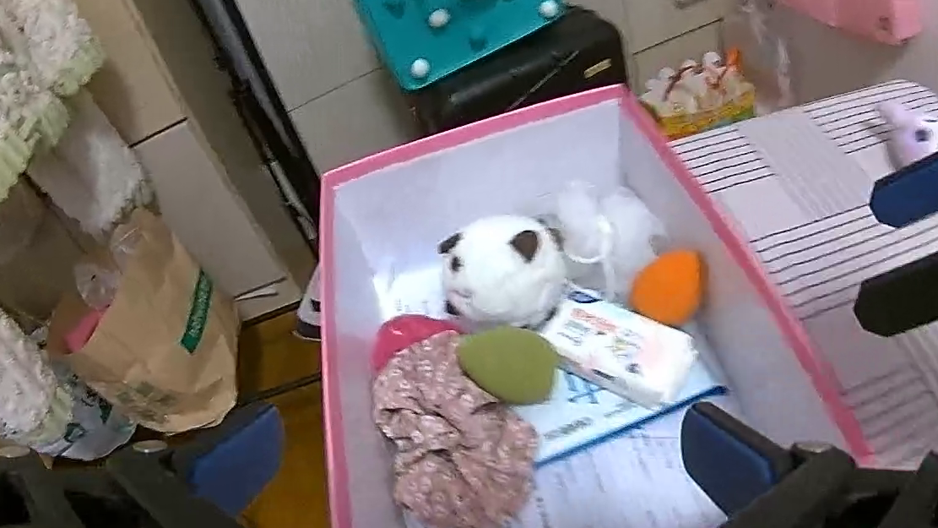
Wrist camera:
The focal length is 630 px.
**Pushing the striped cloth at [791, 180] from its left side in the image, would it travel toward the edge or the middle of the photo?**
The edge.

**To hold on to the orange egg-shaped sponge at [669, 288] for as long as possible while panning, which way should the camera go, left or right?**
Right.

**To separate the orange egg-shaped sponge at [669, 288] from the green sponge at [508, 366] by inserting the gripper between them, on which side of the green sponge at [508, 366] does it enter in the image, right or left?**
Right.

